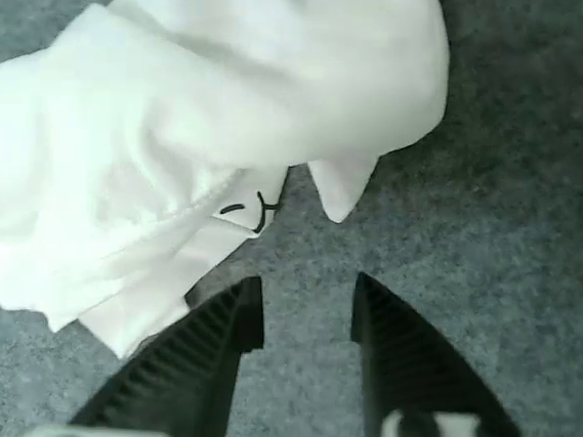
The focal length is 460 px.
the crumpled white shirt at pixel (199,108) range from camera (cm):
14.9
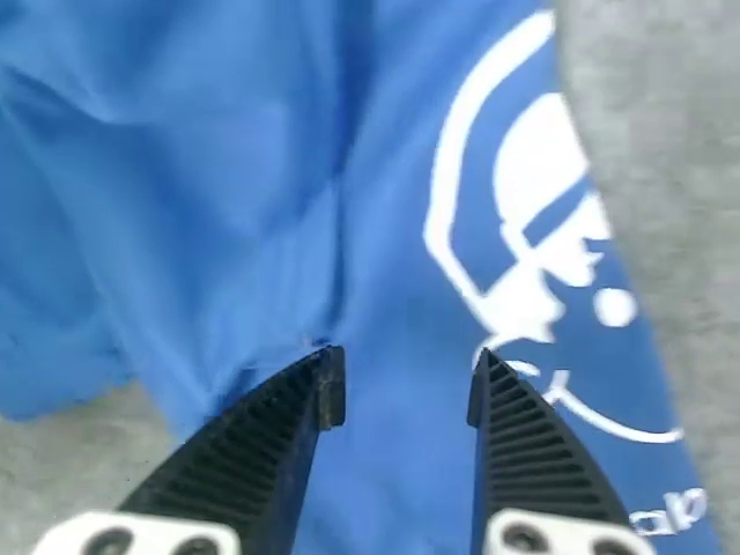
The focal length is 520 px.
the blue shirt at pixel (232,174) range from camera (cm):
14.8
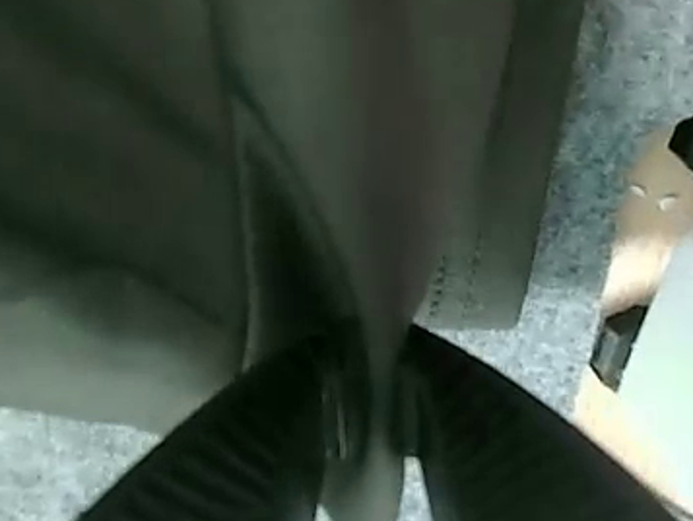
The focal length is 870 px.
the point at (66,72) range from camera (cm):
13.8
